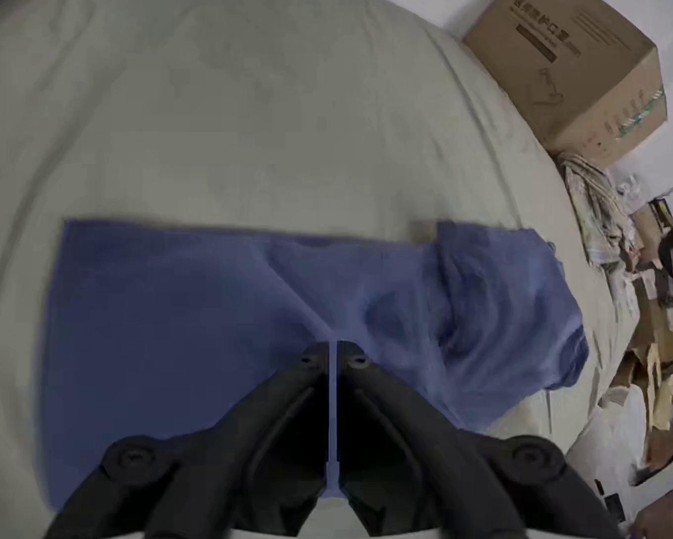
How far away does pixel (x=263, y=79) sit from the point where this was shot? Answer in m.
0.220

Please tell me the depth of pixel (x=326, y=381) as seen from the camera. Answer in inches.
3.5

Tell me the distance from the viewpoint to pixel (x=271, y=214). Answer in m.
0.174

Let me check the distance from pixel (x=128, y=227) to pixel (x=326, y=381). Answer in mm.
135

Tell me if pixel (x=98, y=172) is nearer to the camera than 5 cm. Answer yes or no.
No.

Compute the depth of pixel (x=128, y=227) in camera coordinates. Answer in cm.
13.1

